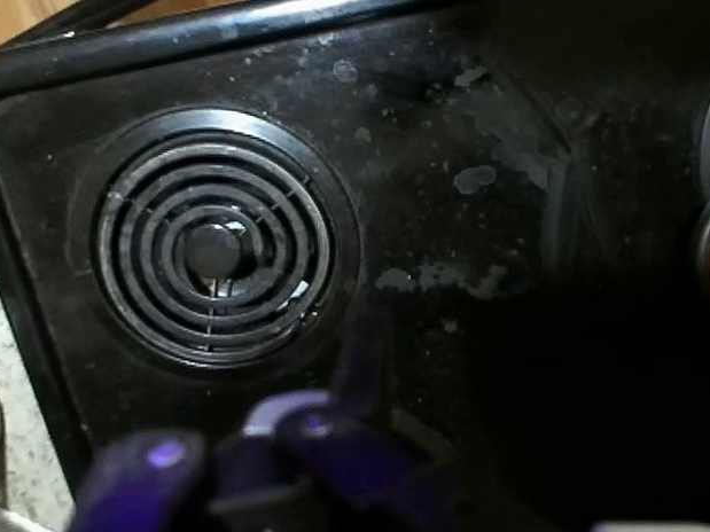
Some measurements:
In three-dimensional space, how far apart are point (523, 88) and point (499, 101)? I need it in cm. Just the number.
1.7
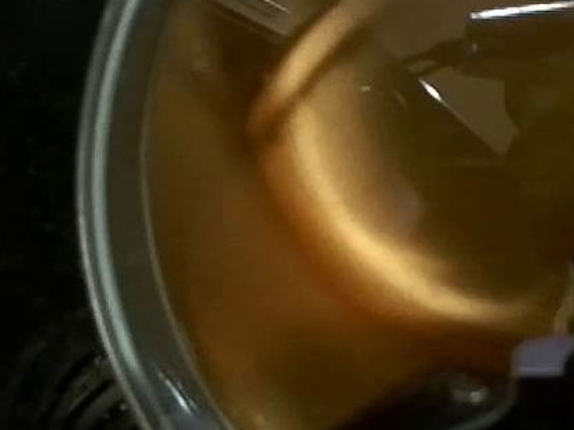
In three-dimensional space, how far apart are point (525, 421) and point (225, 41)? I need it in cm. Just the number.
13.2
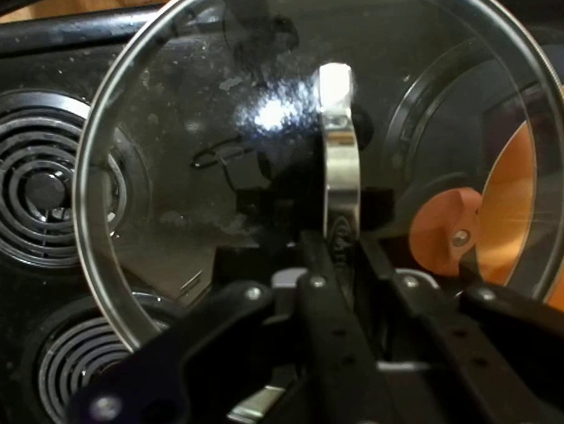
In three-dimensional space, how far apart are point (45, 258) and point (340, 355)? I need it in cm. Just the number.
43.0
